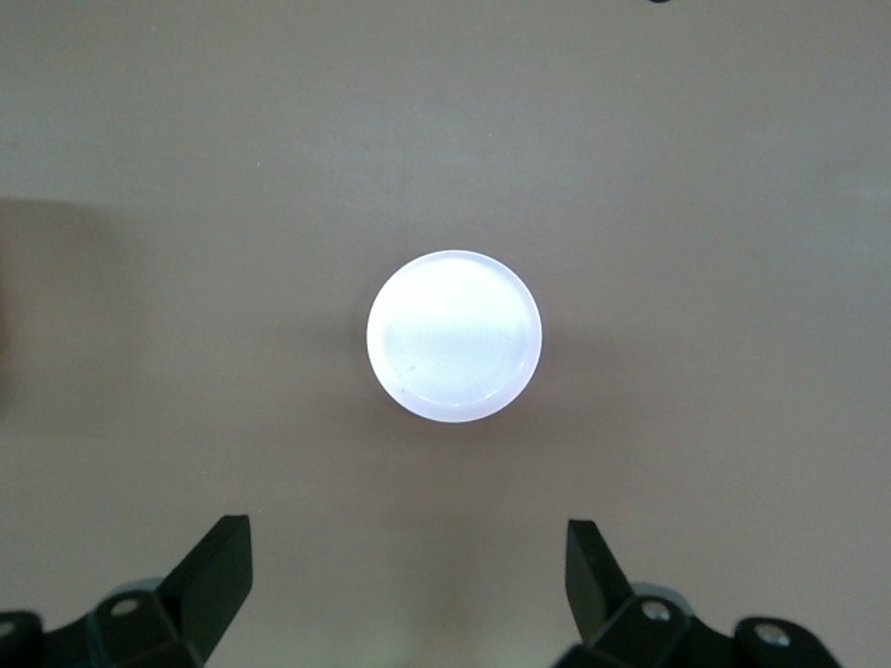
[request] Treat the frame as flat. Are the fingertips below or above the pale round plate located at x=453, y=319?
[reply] Below.
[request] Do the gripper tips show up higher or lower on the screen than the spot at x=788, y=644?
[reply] Higher.
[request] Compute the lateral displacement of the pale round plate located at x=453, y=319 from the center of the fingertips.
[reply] 19 mm right.
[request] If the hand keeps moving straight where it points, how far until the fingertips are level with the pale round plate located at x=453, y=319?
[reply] About 426 mm.
